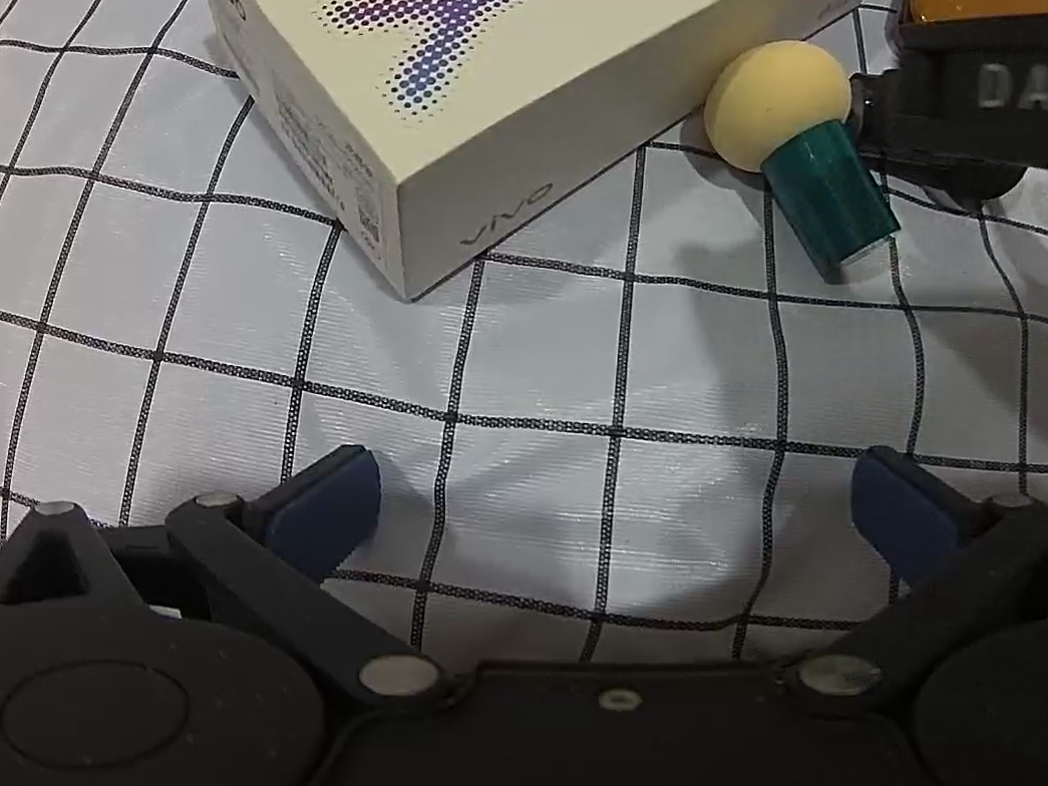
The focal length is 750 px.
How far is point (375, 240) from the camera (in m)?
0.139
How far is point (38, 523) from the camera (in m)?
0.071
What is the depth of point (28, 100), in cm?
15.2
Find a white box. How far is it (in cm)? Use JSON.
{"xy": [462, 4], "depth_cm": 12.7}
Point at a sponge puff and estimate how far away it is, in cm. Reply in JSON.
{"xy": [779, 90], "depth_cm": 16.6}
